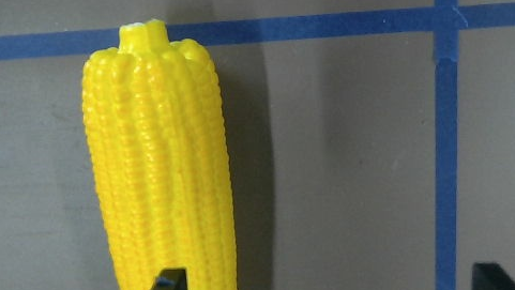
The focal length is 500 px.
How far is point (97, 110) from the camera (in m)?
0.172
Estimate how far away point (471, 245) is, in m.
0.228
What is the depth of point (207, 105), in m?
0.179
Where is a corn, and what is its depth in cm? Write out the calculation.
Pixel: (153, 121)
Endpoints: (99, 198), (229, 184)
Span in pixels = sqrt((229 - 99)**2 + (198 - 184)**2) = 131 px
True span ~ 4.8 cm
Distance = focal length * true span / span in pixels = 500 * 4.8 / 131 = 18.3 cm
